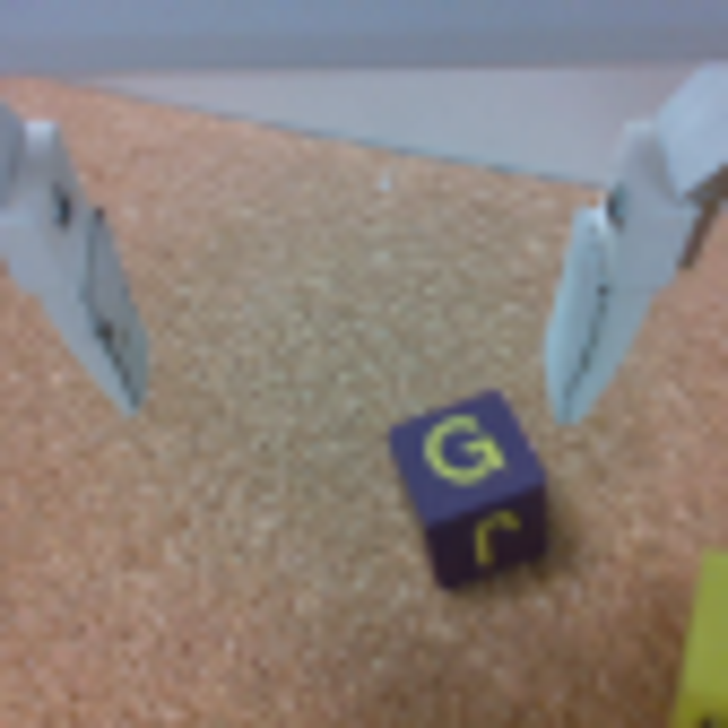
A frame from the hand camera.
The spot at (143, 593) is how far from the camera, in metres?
Around 0.270 m
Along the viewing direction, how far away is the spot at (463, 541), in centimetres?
Around 23.7 cm
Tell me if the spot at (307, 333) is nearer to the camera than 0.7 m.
Yes
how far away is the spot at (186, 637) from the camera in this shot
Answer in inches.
Around 10.1 in
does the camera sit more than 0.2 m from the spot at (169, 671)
Yes
